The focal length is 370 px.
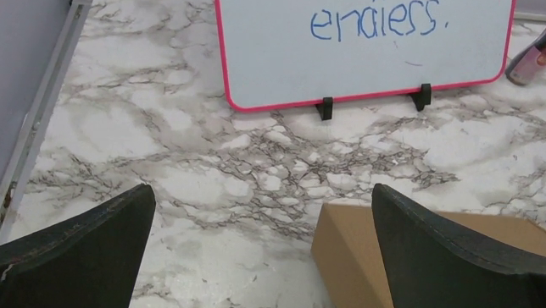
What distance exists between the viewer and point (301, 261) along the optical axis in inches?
16.74

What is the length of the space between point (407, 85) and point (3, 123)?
1.778 ft

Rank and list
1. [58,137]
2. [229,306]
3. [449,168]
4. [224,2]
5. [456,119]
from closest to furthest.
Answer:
[229,306], [224,2], [58,137], [449,168], [456,119]

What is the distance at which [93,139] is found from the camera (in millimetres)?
470

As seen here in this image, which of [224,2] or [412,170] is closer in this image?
[224,2]

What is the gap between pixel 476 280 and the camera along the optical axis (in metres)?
0.072

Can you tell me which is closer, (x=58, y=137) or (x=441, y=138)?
(x=58, y=137)

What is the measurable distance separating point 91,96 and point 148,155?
0.125m

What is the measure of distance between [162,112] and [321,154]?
0.222m

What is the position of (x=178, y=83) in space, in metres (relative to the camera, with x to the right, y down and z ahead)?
(-0.134, -0.101, 0.522)

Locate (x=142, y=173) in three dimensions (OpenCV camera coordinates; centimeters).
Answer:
(-16.1, 2.4, 45.6)

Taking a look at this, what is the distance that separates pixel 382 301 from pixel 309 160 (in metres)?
0.236

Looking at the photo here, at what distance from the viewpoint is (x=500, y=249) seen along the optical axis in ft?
0.270

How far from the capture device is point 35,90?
0.530 meters

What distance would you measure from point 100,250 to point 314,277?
347 mm

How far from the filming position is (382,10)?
1.545 feet

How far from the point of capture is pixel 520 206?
484 millimetres

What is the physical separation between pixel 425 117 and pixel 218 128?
302mm

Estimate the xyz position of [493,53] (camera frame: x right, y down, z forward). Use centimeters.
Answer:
(32.5, -14.8, 52.6)

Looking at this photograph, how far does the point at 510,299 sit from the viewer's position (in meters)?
0.062

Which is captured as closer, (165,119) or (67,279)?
(67,279)

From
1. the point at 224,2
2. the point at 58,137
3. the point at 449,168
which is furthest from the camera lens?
the point at 449,168

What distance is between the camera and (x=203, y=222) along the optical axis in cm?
43.5
